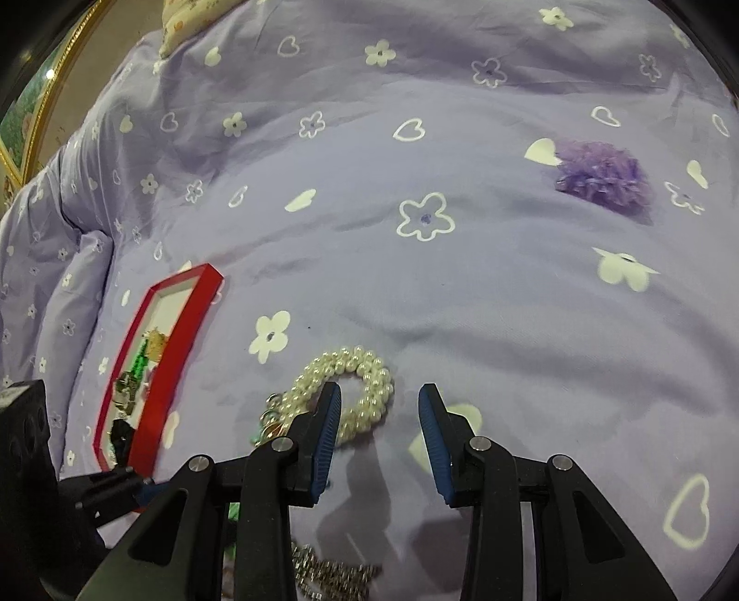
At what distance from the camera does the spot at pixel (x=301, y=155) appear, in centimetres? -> 31.3 centimetres
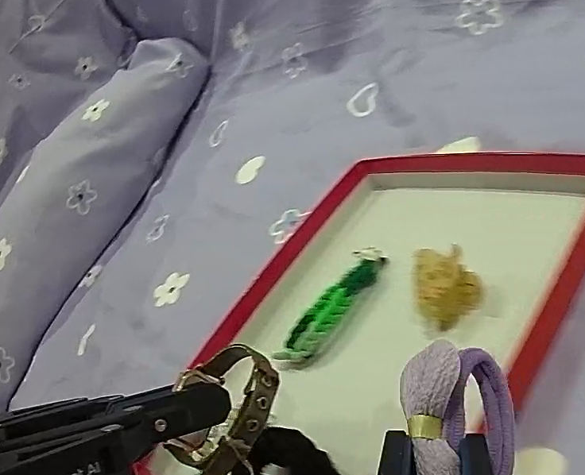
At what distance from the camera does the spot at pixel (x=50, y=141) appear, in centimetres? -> 68.5 centimetres
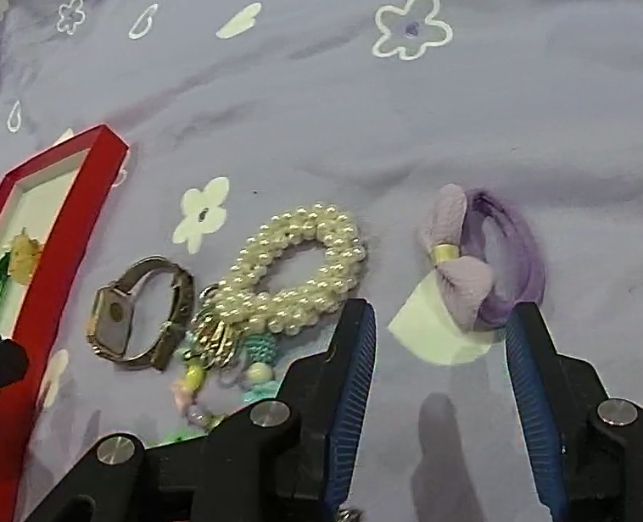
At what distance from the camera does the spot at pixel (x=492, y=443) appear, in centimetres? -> 14.3 centimetres
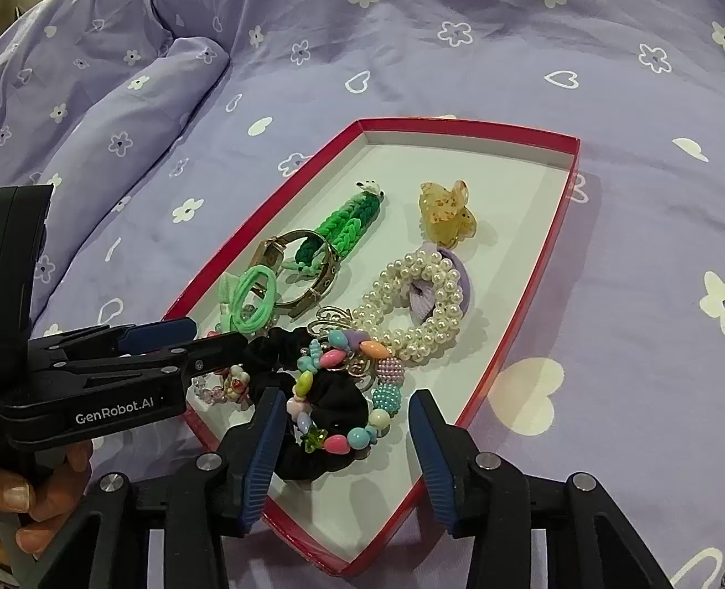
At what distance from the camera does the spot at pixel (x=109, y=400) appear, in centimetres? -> 9.6 centimetres
